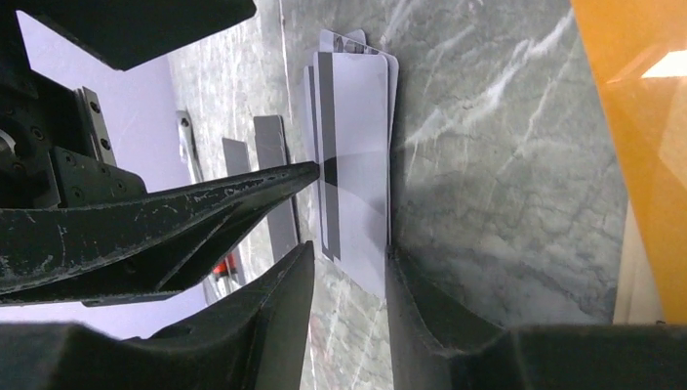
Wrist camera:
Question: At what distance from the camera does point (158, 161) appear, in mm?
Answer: Close to 697 mm.

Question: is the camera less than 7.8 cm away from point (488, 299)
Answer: No

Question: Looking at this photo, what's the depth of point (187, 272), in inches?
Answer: Roughly 7.0 in.

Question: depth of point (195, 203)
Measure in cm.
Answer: I'd say 15.0 cm.

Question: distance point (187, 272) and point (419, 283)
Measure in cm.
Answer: Around 11.3 cm.

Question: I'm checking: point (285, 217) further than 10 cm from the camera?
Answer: Yes

